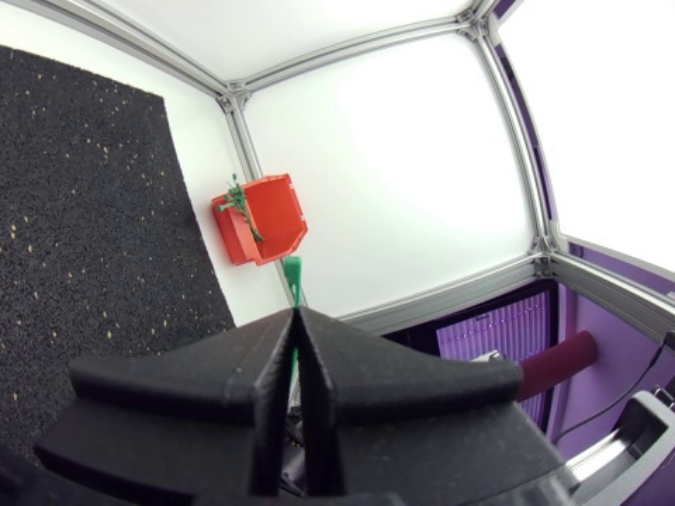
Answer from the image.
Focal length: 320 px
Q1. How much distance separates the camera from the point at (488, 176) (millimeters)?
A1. 803 millimeters

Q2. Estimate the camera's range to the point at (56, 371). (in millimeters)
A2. 162 millimeters

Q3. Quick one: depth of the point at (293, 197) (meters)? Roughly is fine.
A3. 0.73 meters

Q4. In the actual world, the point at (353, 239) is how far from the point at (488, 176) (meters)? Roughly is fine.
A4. 0.42 meters

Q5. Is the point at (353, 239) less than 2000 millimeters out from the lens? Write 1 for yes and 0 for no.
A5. 1

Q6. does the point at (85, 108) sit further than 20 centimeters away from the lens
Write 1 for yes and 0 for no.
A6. 1

